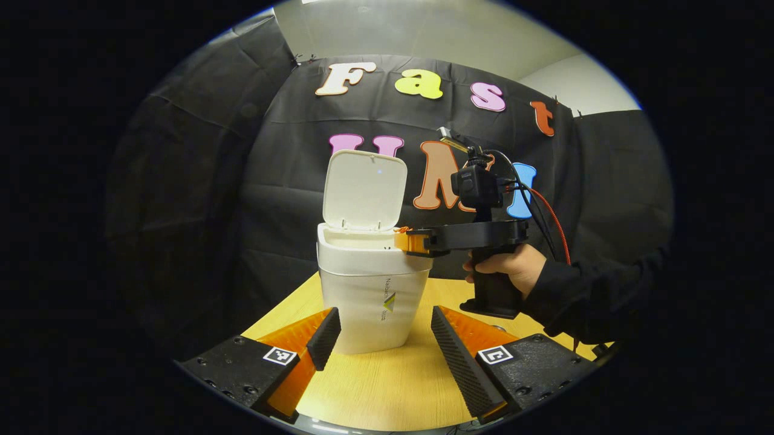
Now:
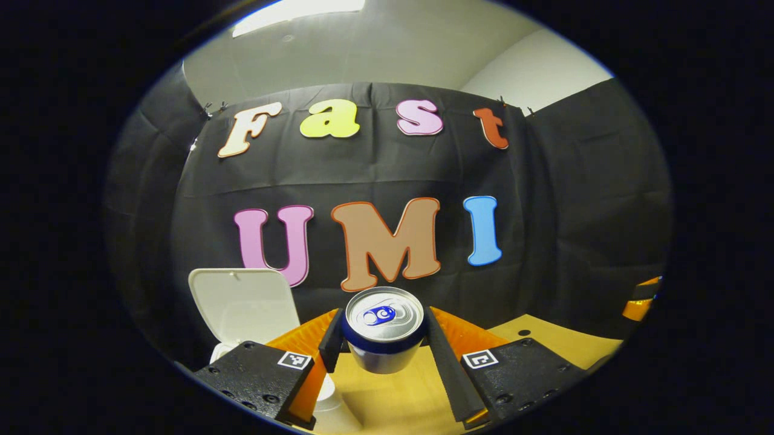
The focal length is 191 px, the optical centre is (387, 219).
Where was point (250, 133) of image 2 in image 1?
[348, 81]
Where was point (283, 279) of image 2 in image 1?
[404, 172]
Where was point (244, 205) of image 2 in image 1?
[341, 131]
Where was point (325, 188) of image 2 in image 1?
[414, 129]
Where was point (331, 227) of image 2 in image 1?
[416, 156]
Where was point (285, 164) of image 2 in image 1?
[382, 107]
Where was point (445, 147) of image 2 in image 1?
[505, 122]
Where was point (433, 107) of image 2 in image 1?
[499, 92]
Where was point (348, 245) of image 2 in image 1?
[427, 170]
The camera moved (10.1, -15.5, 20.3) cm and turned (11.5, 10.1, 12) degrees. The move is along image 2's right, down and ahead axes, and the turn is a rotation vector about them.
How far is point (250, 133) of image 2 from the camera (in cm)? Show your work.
Match in image 1: (348, 81)
Lens distortion: too large to triangulate
Estimated depth ≈ 55.9 cm
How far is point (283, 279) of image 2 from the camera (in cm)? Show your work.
Match in image 1: (404, 172)
Lens distortion: too large to triangulate
Estimated depth ≈ 25.0 cm
